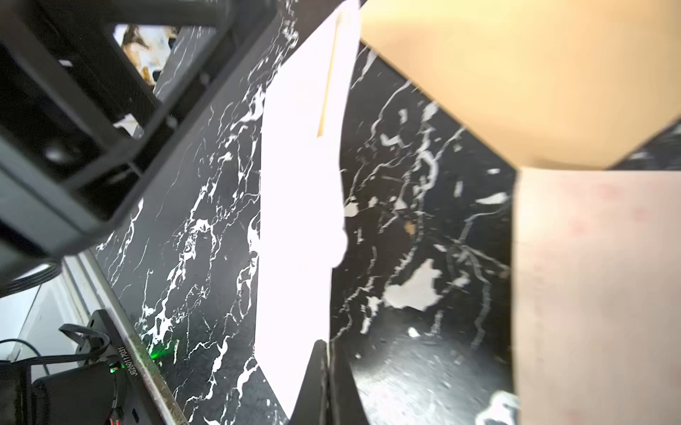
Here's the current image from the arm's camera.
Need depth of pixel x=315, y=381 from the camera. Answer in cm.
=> 7.2 centimeters
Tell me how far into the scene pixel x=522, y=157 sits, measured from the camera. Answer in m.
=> 0.152 meters
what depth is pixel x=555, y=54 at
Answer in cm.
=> 15.3 centimeters
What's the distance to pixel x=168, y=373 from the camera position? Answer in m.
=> 0.253 meters
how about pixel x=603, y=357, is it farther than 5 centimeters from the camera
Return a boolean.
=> True
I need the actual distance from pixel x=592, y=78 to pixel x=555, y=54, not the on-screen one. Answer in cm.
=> 2.6 centimeters
